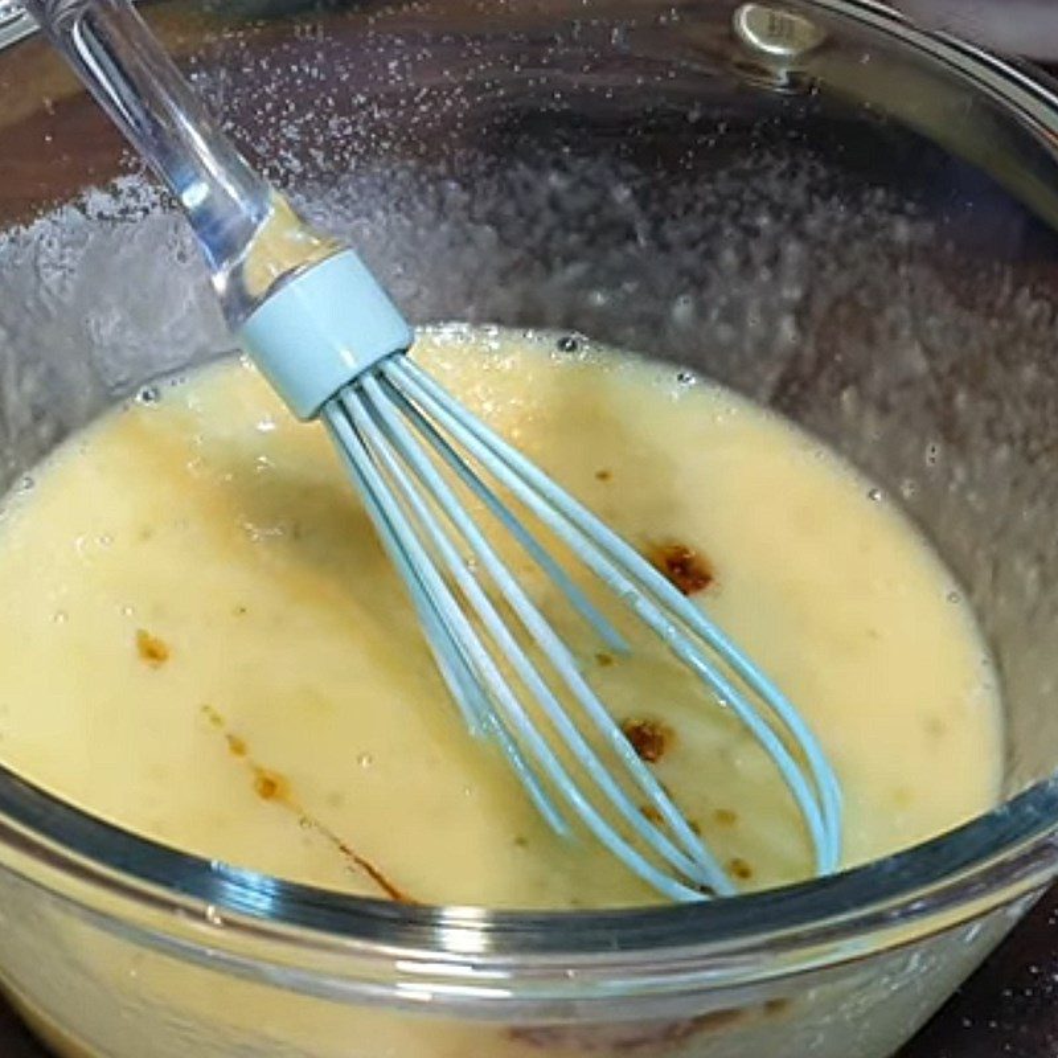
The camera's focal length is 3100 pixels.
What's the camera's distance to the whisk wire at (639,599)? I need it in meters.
Approximately 0.512 m
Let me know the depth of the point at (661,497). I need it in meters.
Approximately 0.578 m
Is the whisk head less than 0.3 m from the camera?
No
